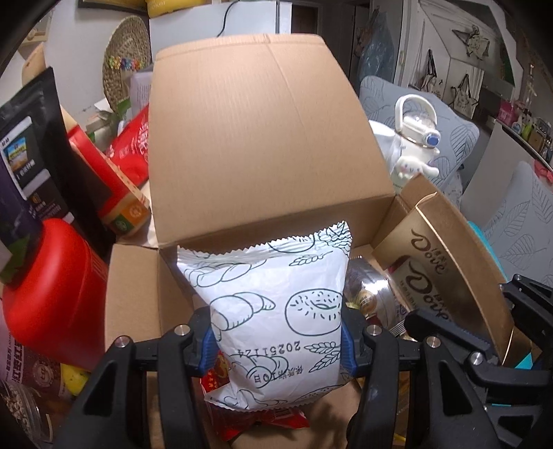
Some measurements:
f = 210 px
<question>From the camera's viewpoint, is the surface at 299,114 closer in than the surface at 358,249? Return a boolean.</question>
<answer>true</answer>
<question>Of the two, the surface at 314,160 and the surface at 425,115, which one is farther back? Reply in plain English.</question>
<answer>Measured from the camera, the farther of the surface at 314,160 and the surface at 425,115 is the surface at 425,115.</answer>
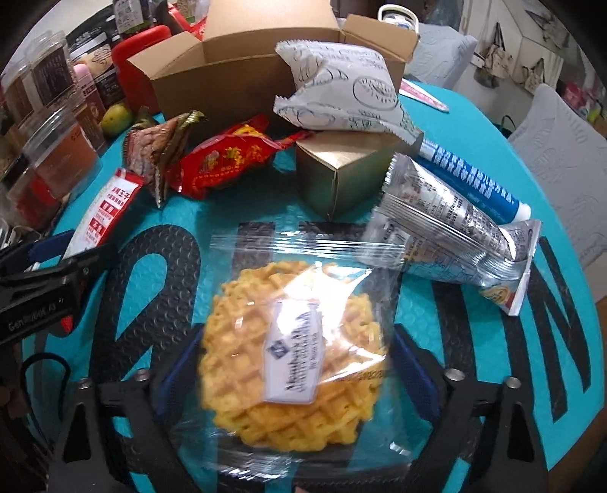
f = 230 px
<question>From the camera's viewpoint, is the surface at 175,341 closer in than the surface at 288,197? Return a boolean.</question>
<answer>true</answer>
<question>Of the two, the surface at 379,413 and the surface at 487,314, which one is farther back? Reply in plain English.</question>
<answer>Measured from the camera, the farther of the surface at 379,413 and the surface at 487,314 is the surface at 487,314.</answer>
